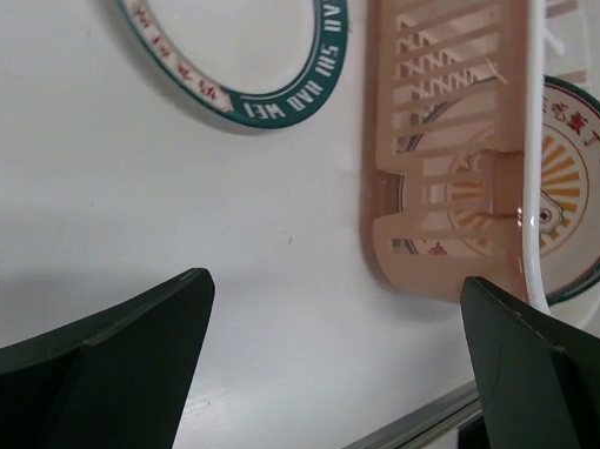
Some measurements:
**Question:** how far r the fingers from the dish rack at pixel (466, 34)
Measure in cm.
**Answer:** 28.1

